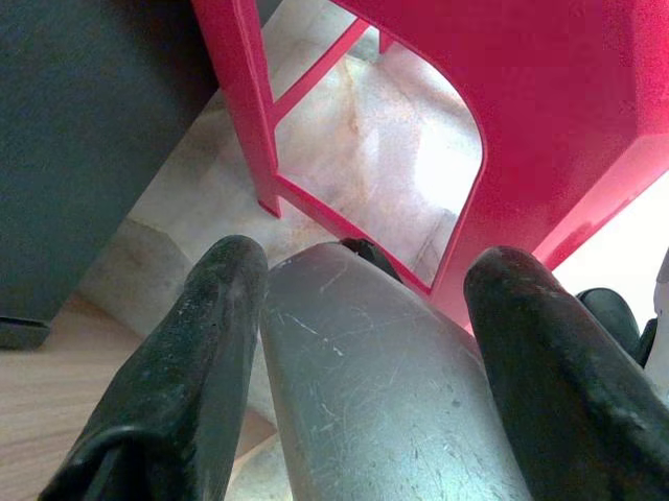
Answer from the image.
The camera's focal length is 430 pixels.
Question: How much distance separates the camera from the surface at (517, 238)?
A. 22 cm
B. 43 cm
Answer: A.

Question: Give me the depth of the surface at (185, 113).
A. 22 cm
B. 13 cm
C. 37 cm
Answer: C.

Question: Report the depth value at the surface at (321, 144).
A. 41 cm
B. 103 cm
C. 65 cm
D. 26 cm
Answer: C.

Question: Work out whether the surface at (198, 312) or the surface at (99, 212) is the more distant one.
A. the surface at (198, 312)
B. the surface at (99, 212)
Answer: B.

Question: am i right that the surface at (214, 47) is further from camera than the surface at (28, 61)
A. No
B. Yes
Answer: B.

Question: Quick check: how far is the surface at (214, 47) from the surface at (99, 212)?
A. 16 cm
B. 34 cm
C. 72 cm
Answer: A.

